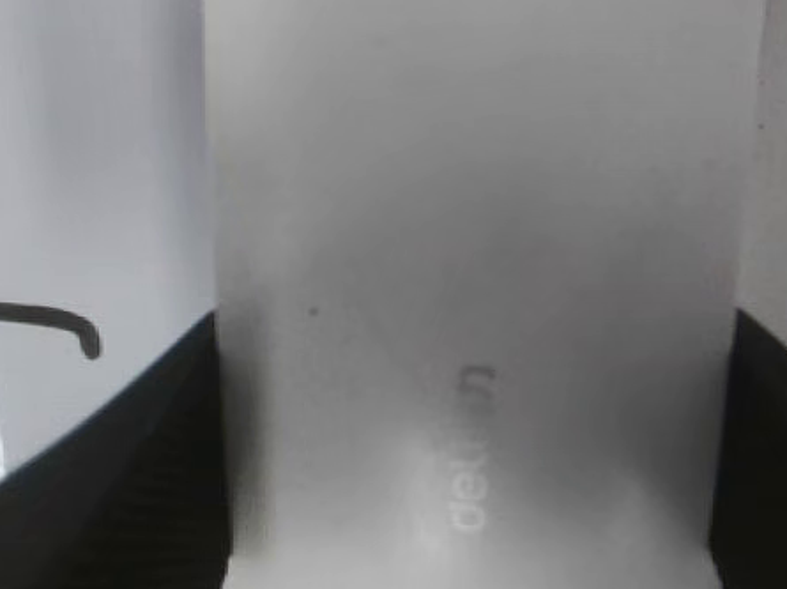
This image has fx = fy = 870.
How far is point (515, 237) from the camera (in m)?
0.096
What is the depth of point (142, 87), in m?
0.135
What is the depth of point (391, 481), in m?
0.102
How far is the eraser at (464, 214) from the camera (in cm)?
9.7
